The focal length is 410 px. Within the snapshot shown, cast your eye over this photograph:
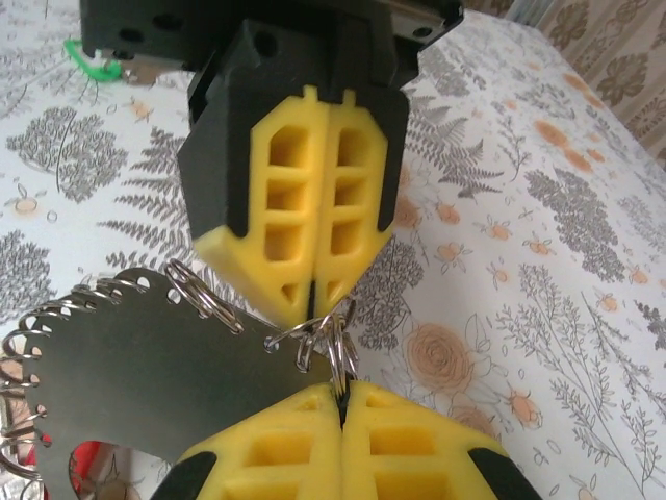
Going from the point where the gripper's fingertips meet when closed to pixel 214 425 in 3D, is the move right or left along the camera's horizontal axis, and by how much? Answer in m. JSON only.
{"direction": "left", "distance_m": 0.035}

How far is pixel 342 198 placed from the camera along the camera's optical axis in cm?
11.4

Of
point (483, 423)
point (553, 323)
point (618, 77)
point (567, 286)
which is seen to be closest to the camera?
point (483, 423)

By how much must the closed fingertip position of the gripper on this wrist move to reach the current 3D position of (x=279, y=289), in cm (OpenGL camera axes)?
(-1.6, 2.6, -1.0)

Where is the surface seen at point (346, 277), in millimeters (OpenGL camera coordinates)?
(3, -8, -114)

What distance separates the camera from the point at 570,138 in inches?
17.40

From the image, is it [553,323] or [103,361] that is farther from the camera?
[553,323]

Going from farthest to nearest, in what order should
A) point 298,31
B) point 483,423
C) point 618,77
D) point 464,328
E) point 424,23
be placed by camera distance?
point 618,77, point 464,328, point 483,423, point 424,23, point 298,31

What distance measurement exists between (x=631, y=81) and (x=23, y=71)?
67.5 cm

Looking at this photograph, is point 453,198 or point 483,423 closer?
point 483,423

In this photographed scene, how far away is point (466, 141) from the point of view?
36.9 cm

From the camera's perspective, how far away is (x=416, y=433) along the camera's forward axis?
0.07 m

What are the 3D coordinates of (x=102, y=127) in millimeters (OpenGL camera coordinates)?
(-143, 75, -246)

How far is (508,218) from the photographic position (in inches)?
12.60

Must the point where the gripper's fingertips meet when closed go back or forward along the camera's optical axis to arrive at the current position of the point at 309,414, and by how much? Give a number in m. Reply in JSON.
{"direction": "back", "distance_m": 0.018}

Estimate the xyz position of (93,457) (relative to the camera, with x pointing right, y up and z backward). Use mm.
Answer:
(-91, -78, -151)

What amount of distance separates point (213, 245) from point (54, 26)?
0.30 metres

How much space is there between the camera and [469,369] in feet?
0.74

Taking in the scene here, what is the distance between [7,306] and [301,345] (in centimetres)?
14.7

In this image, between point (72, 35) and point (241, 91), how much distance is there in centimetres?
28.7

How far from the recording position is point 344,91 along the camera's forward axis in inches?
3.93

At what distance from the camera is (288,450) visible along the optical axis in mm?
72

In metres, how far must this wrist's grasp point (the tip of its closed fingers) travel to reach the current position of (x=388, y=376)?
0.12

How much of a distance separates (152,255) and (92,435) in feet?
0.35

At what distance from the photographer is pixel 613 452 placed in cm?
22.4

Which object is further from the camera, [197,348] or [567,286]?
[567,286]

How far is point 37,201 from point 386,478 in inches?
8.85
